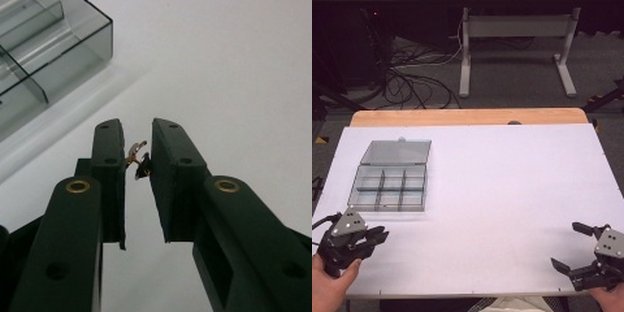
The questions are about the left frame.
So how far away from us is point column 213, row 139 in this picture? 20.6 cm
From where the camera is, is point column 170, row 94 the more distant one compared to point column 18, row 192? Yes
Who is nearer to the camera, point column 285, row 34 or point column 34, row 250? Point column 34, row 250
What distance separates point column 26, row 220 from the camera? 16.9 cm
